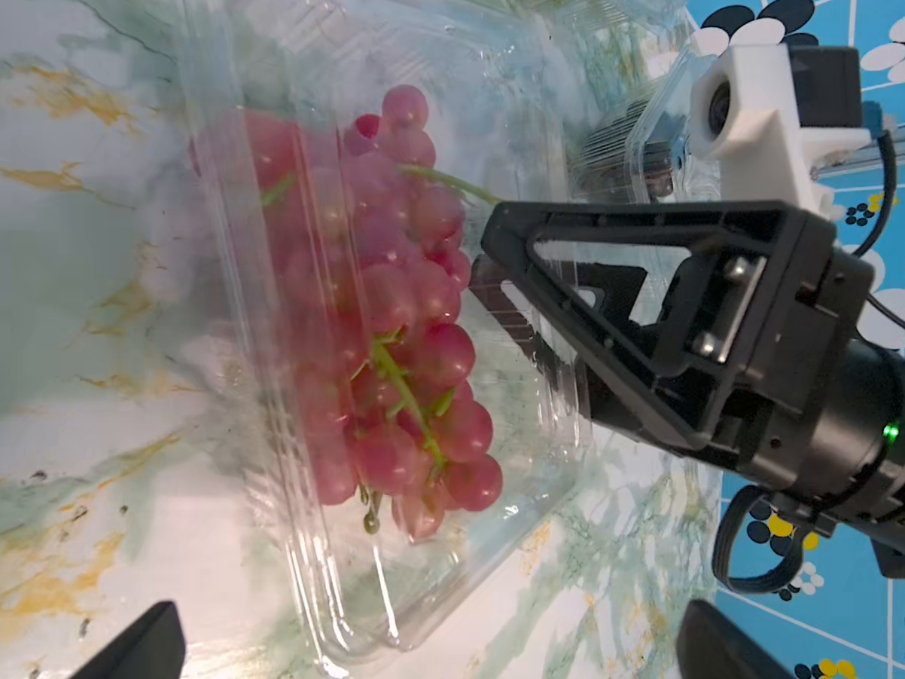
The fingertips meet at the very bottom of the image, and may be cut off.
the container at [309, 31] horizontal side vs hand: Left
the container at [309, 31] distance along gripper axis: 162 millimetres
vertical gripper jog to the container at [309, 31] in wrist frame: Up: 100 millimetres
